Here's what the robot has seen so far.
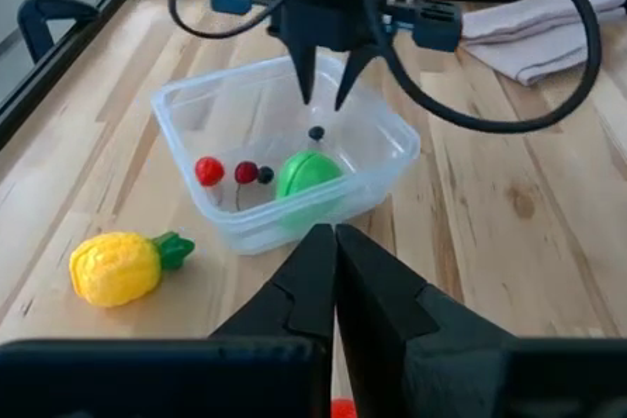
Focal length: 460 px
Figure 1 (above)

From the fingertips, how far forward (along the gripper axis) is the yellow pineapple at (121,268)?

15.4 cm

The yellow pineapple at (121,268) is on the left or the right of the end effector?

left

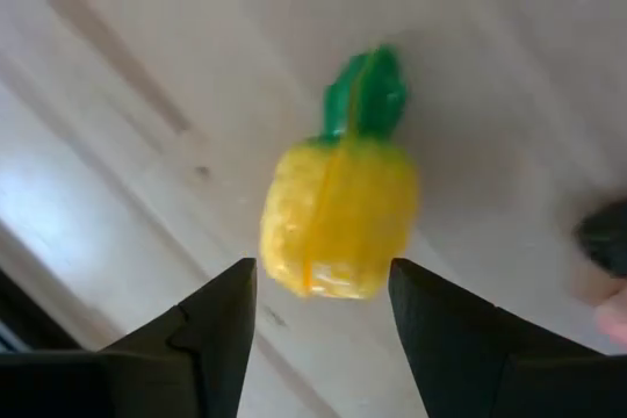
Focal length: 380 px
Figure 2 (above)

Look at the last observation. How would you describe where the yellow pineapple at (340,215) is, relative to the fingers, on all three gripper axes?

0.2 cm right, 1.8 cm up, 0.4 cm forward

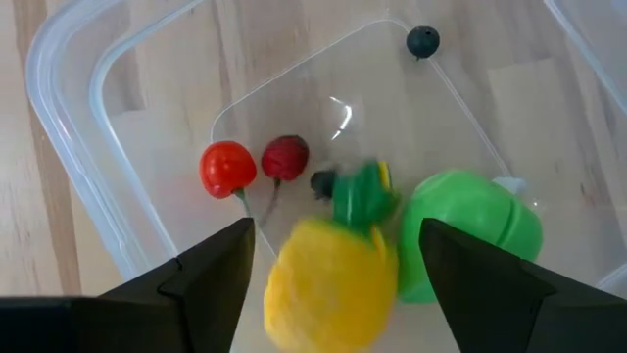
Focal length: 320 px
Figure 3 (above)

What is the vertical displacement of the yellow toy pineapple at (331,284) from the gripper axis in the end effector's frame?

1.8 cm down

